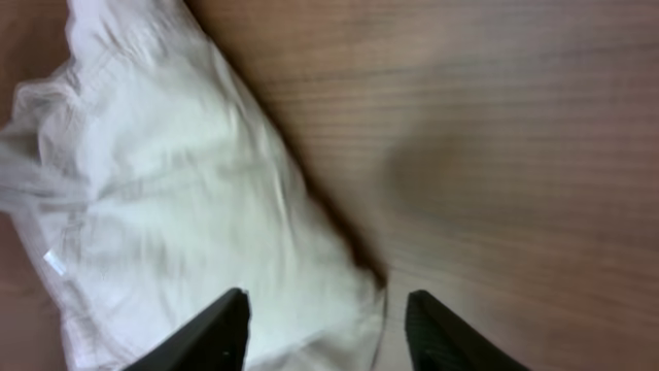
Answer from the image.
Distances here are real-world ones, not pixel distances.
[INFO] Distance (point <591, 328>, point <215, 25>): 31 cm
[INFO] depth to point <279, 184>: 21 cm
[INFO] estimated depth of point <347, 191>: 23 cm
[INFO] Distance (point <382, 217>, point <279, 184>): 7 cm
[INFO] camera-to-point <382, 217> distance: 23 cm
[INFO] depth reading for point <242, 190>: 21 cm
